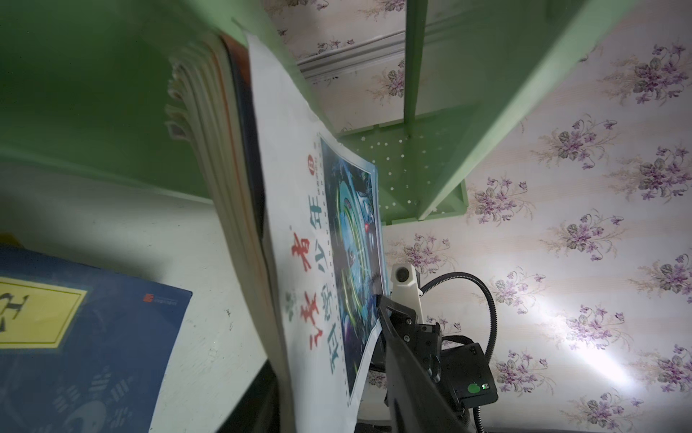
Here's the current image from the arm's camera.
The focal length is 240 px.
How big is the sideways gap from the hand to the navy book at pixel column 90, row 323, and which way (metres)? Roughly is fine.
Left: 0.16 m
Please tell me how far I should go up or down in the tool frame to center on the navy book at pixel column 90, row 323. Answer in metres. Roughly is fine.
Down: 0.04 m
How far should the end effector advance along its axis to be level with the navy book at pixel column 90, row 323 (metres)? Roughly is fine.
0.05 m
